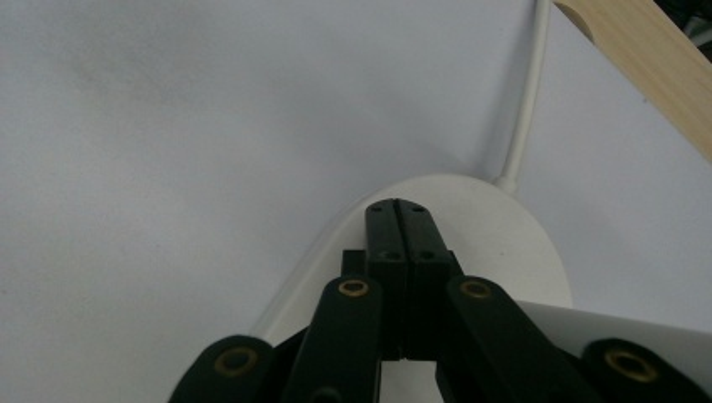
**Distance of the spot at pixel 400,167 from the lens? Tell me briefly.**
Depth: 155 mm.

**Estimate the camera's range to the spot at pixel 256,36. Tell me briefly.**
Roughly 146 mm.

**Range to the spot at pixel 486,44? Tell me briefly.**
Depth: 177 mm.

